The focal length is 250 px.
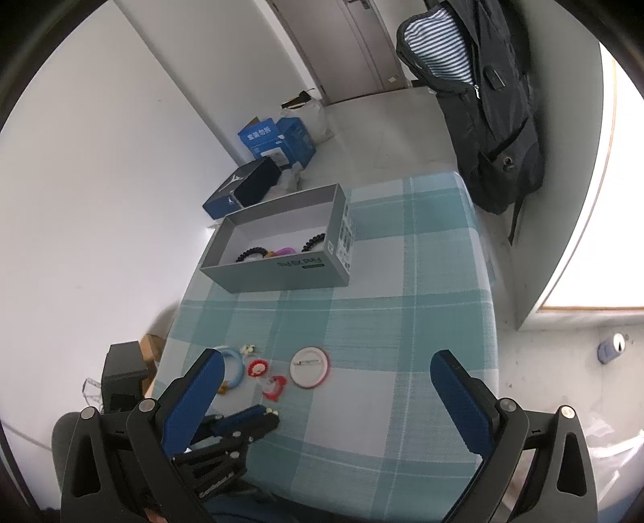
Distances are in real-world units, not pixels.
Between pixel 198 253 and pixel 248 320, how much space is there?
0.978 meters

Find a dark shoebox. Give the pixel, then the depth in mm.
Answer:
(246, 187), 1009 mm

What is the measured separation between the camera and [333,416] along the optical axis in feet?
0.638

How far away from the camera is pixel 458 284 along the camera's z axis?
20.9 centimetres

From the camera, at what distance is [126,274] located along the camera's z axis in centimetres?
77.3

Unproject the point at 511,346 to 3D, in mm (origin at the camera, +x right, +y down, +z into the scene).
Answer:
(459, 169, 483)

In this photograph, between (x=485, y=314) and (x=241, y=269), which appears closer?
(x=485, y=314)

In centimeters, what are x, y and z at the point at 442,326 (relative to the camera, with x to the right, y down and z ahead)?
(9.8, 4.1, 19.7)

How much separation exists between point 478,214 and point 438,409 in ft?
2.497

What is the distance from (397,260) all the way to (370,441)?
0.178 metres

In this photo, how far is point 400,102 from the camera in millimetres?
1510

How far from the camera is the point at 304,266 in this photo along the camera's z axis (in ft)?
0.793

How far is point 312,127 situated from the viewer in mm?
1380

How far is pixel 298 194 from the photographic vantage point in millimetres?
286

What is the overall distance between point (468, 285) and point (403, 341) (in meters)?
0.081

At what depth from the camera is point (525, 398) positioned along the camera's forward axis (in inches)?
15.87

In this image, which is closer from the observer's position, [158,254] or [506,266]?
[506,266]

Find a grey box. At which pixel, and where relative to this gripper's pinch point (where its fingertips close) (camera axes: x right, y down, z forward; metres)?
[282, 274], offset (-0.051, -0.042, 0.133)

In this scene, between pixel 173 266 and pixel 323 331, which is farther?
pixel 173 266

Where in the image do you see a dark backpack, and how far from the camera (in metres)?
(483,109), 0.254 metres
